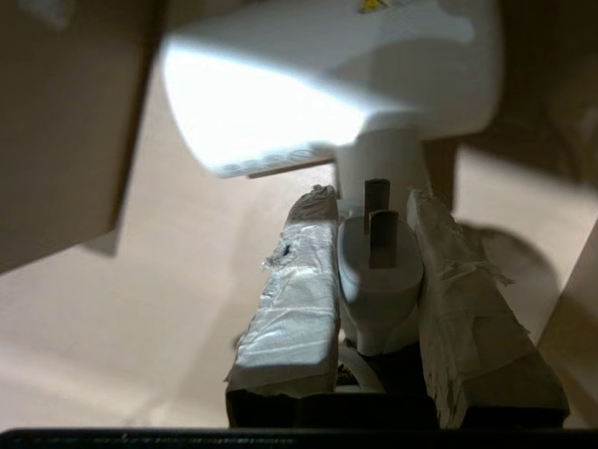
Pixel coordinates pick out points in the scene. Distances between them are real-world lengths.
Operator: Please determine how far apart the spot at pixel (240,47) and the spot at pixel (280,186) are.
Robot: about 10.0 centimetres
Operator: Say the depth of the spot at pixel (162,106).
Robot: about 25.7 centimetres
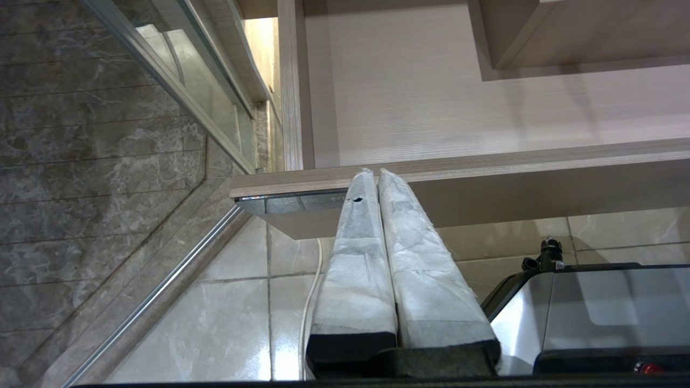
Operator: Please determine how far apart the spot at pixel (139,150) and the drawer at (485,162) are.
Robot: about 61.1 centimetres
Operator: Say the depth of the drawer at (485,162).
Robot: about 22.2 centimetres
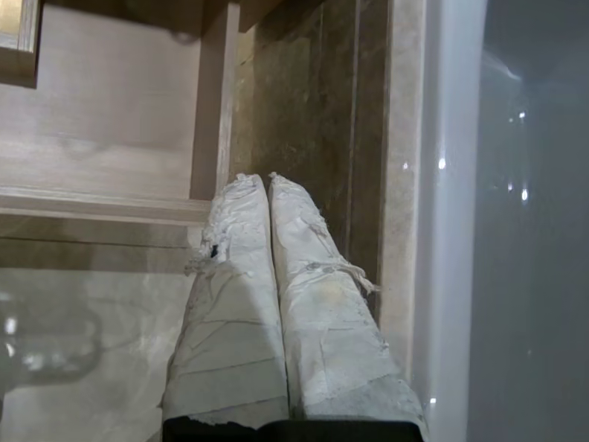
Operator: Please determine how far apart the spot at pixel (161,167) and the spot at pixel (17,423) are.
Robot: about 59.3 centimetres
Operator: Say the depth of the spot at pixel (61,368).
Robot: about 88.0 centimetres
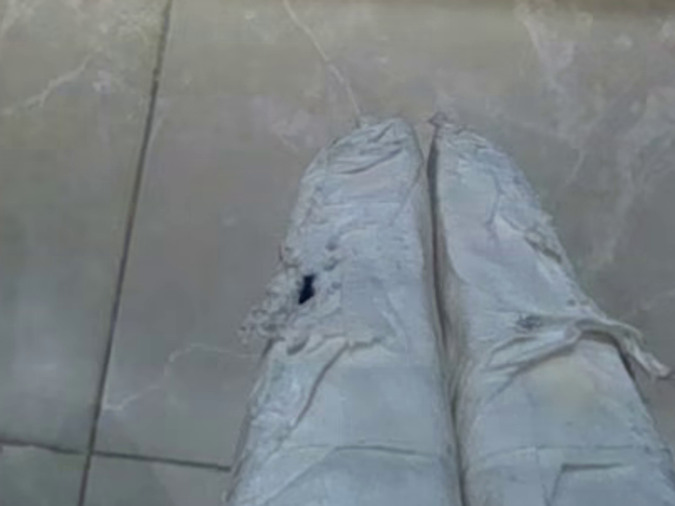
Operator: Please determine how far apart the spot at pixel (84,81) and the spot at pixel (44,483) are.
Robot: about 26.1 centimetres
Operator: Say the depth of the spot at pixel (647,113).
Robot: about 72.0 centimetres
